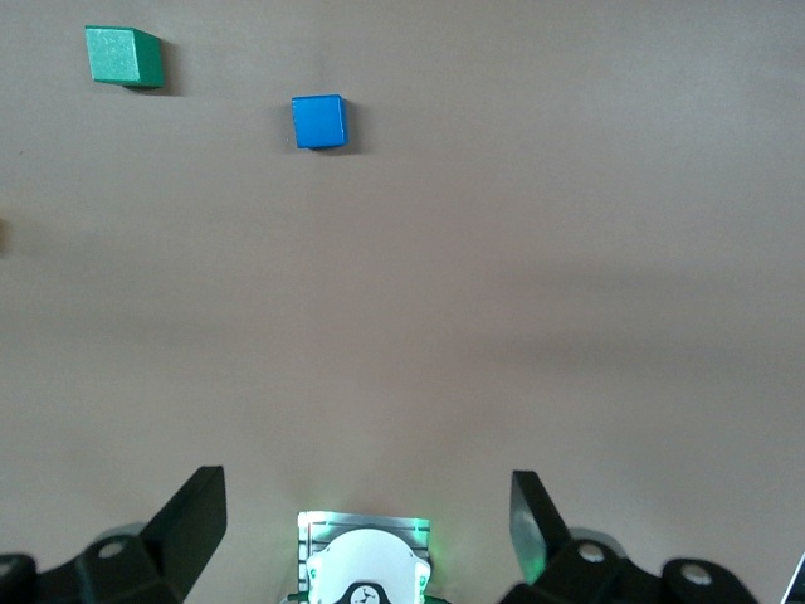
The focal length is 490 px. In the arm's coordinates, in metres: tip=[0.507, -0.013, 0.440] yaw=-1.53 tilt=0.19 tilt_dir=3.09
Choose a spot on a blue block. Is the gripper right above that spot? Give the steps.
Blue block: pixel (320, 116)
Going straight down, the gripper lands at: (399, 243)
Offset right in the image: about -0.079 m
Offset up in the image: about 0.141 m
Image right, in the arm's axes = (cos(yaw), sin(yaw)) = (cos(-1.53), sin(-1.53)) = (0.041, -0.999)
Image up, in the arm's axes = (-sin(yaw), cos(yaw)) = (0.999, 0.041)
Move = offset right * image right + offset up * image up = -0.079 * (0.041, -0.999) + 0.141 * (0.999, 0.041) = (0.138, 0.085) m
Goal = tip + move = (0.507, -0.013) + (0.138, 0.085) = (0.645, 0.072) m
Distance to move = sqrt(0.138^2 + 0.085^2) = 0.162 m
Lined up (within 0.02 m)? 0.162 >= 0.02, so no
